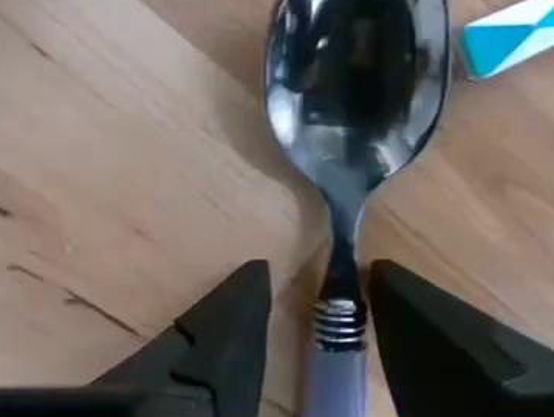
<question>What's the depth to the lavender-handled spoon at (x=356, y=39)?
A) 18cm B) 9cm C) 36cm</question>
<answer>B)</answer>
<question>Wrist camera view: which way, up or down, to aim the gripper at the lavender-handled spoon at (x=356, y=39)?
A) up B) down</question>
<answer>A)</answer>
